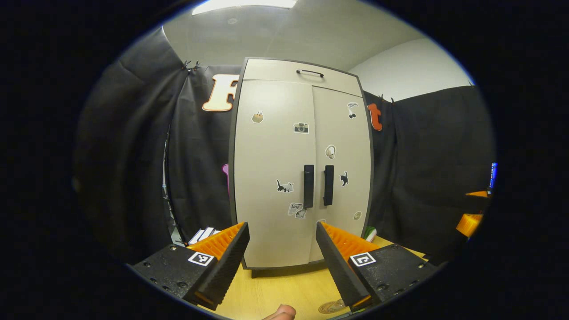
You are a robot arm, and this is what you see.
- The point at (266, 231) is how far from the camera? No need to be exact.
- 39 centimetres.
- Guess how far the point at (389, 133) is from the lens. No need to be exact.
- 84 centimetres.
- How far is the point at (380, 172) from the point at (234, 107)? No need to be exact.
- 99 centimetres.
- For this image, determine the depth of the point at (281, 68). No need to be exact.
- 42 centimetres.
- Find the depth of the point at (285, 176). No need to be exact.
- 41 centimetres.
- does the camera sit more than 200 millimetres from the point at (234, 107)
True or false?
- True.
